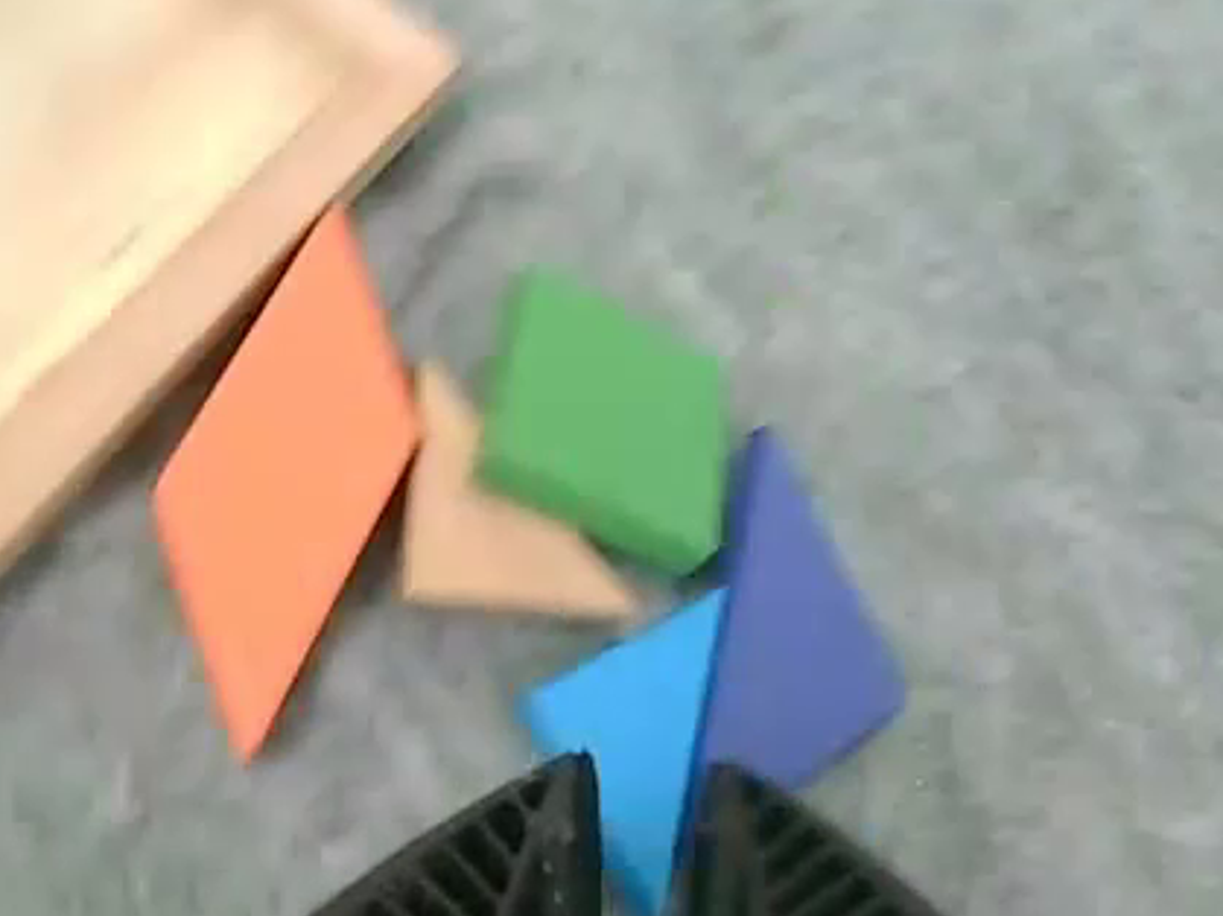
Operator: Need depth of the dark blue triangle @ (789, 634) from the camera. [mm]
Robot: Roughly 192 millimetres.
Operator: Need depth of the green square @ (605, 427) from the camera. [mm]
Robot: Roughly 183 millimetres.
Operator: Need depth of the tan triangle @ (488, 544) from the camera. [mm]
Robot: Roughly 177 millimetres.
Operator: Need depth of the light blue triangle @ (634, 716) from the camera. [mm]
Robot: Roughly 178 millimetres.
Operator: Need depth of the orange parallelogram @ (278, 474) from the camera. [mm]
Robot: Roughly 165 millimetres.
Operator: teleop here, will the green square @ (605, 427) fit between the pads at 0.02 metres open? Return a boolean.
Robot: False
